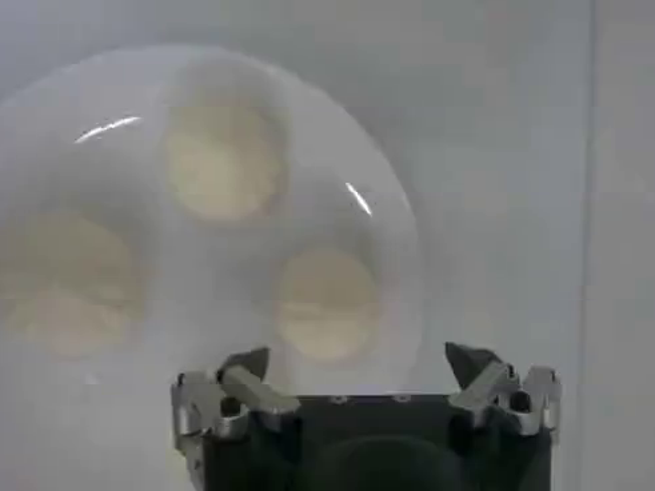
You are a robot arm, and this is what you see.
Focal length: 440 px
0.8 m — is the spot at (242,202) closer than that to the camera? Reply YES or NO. YES
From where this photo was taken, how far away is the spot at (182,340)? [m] approx. 0.289 m
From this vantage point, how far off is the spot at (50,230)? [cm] approx. 26.3 cm
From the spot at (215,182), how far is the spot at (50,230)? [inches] approx. 4.0 in
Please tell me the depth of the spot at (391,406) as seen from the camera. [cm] approx. 12.8 cm
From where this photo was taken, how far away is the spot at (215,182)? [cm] approx. 29.8 cm
